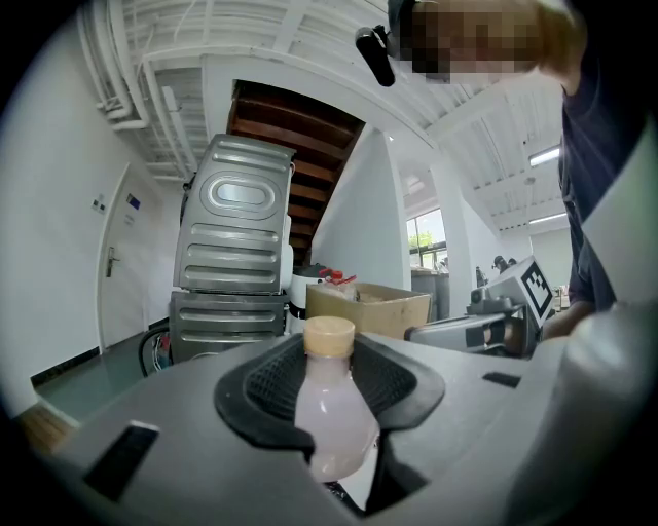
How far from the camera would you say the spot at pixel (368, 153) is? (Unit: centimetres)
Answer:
Roughly 142.3 cm from the viewpoint.
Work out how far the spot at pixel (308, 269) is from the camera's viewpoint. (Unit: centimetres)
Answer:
It's 145.9 cm away.
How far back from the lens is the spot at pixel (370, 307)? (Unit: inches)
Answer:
About 22.3 in.
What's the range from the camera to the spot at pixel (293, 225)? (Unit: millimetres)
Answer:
2159 mm.
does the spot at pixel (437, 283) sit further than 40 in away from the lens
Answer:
Yep.
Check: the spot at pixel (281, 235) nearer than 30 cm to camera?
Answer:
Nope.
